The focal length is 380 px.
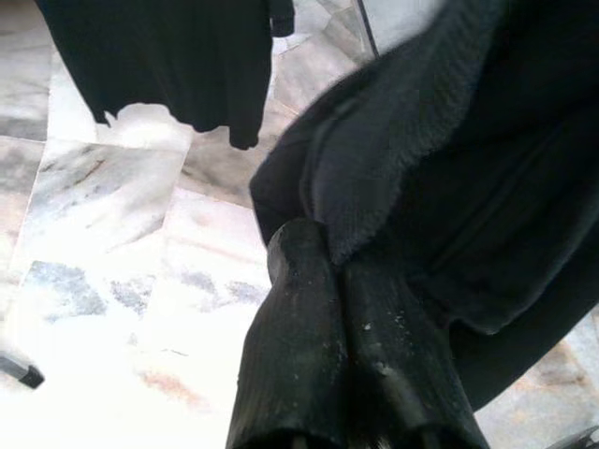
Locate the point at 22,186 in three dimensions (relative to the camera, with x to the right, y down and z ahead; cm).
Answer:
(-62.4, -9.1, 84.0)

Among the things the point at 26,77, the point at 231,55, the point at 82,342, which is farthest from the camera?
the point at 26,77

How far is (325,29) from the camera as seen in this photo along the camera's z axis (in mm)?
1153

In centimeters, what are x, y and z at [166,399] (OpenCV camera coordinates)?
(-24.4, 31.9, 68.6)

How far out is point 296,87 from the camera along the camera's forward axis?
102.9 centimetres

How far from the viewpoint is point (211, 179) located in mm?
871

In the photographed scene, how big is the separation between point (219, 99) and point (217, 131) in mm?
208

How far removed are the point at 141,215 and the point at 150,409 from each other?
1.282ft

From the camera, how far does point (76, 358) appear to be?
0.691 meters

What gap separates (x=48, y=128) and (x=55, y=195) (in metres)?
0.206

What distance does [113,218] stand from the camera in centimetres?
81.3

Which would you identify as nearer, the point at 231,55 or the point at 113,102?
the point at 231,55

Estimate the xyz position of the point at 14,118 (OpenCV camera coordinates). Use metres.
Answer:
(-0.708, -0.271, 0.926)

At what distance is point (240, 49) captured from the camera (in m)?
0.588

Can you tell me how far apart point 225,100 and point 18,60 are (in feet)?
2.342

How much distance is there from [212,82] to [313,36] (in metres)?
0.584

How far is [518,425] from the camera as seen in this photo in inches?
26.97

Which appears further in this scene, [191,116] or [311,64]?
[311,64]

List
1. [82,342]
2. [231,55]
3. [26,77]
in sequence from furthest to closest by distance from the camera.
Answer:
[26,77] → [82,342] → [231,55]

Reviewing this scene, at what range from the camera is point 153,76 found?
0.720 meters

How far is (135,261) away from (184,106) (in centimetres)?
33.6

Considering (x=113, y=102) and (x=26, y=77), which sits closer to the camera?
(x=113, y=102)

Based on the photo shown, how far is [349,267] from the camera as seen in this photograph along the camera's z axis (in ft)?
0.227
